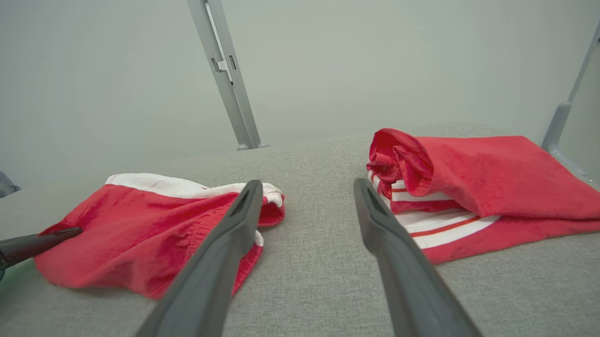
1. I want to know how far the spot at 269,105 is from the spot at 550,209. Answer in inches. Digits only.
24.1
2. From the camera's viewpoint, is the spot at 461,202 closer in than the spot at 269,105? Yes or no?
yes
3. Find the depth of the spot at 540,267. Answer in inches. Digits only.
6.7
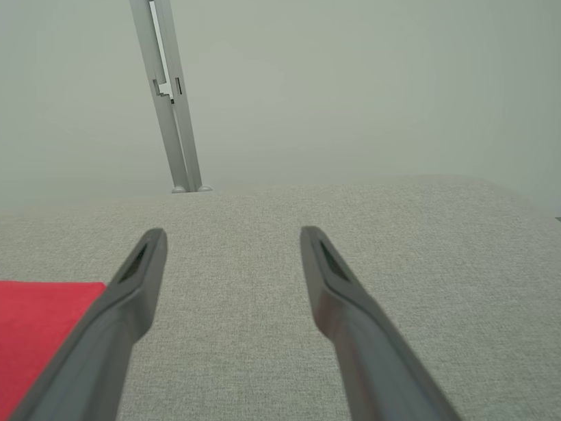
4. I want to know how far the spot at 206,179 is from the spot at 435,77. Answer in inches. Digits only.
21.0
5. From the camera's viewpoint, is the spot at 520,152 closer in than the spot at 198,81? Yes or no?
no
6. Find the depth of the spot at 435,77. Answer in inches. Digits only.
29.0
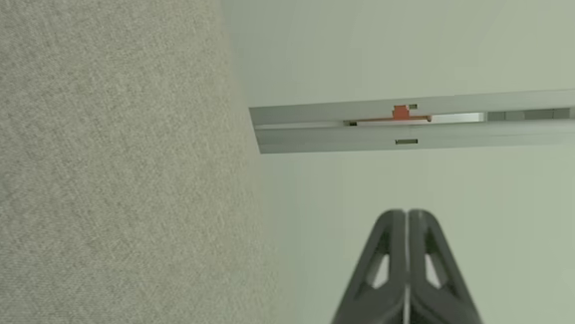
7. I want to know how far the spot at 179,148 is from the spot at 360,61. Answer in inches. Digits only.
17.7
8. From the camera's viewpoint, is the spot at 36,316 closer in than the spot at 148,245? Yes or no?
yes
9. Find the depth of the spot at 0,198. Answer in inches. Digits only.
7.5
